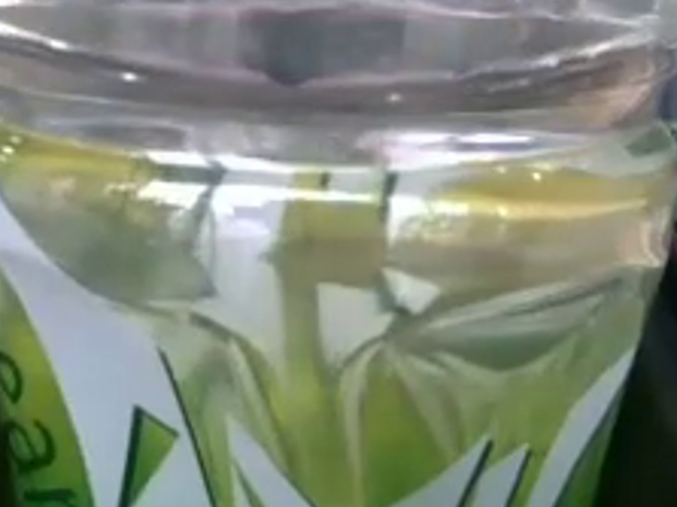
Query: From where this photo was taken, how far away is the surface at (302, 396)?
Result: Approximately 81 millimeters
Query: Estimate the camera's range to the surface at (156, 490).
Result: Approximately 83 millimeters
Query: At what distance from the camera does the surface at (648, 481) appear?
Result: Approximately 91 millimeters
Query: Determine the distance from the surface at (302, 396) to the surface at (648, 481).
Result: Approximately 32 millimeters
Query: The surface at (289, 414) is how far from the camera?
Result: Approximately 82 millimeters
